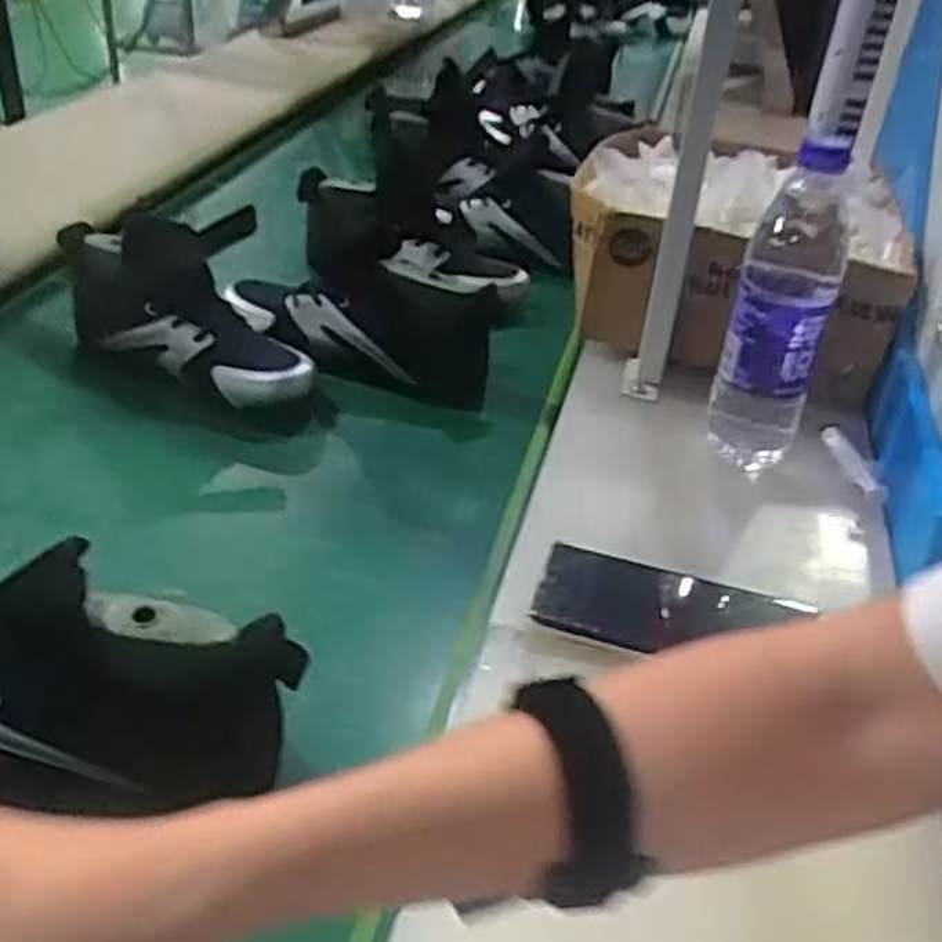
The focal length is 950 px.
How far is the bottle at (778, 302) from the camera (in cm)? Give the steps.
Opposite edges: (834, 136), (739, 466)
Real size parallel to the image plane ≈ 23.3 cm
Apparent size = √((834 − 739)² + (466 − 136)²) = 343 px
Depth = focal length × real size / apparent size = 950 × 23.3 / 343 = 64.5 cm
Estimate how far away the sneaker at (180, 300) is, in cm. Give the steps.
Opposite edges: (64, 258), (312, 362)
Real size parallel to the image plane ≈ 23.5 cm
Apparent size = √((312 − 64)² + (362 − 258)²) = 269 px
Depth = focal length × real size / apparent size = 950 × 23.5 / 269 = 83.0 cm
